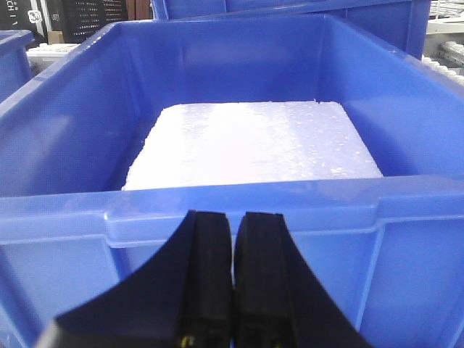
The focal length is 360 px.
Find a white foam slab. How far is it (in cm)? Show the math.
Location: (254, 141)
Edges: (143, 148), (359, 137)
Size in pixels = sqrt((359 - 143)^2 + (148 - 137)^2) = 216 px
True size ≈ 24.5 cm
Distance from the camera = focal length * true size / size in pixels = 360 * 24.5 / 216 = 40.8 cm
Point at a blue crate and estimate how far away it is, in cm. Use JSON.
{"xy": [239, 210], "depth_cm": 16.4}
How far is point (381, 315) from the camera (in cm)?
22.3
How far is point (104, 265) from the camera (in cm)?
18.7
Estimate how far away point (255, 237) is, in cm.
10.5
